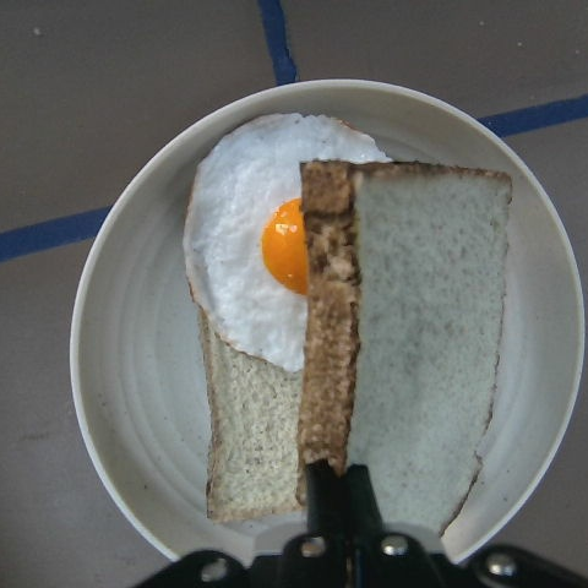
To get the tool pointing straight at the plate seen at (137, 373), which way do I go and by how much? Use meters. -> 0.069 meters to the left and 0.023 meters up.
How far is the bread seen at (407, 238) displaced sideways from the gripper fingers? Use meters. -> 0.018 meters to the right.
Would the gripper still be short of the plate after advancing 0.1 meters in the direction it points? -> No.
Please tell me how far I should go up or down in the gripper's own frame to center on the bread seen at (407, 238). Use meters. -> 0.073 meters up.
